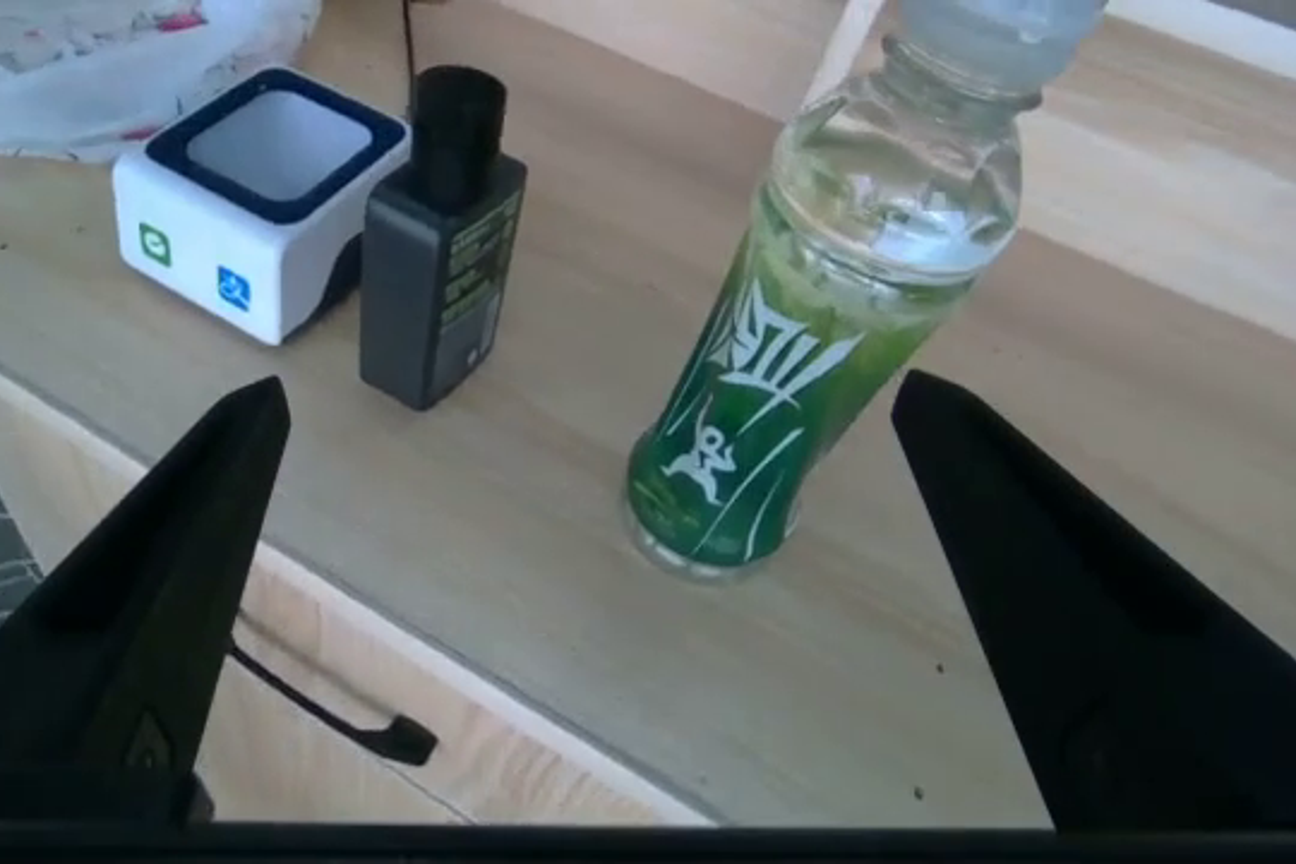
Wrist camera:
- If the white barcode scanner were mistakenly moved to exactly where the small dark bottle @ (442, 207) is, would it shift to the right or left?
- right
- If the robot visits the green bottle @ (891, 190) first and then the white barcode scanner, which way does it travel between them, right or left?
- left
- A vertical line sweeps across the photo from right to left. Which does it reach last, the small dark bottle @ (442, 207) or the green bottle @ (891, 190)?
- the small dark bottle
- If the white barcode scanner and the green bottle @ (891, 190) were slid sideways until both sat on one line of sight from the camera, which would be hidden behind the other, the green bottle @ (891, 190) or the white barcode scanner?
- the white barcode scanner
